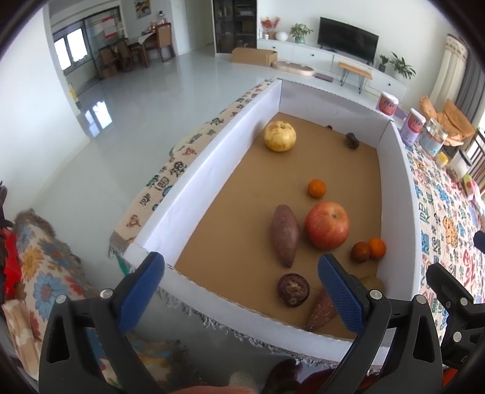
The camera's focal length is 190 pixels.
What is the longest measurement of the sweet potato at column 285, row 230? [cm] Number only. 8.4
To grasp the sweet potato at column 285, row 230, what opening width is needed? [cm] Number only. 3.7
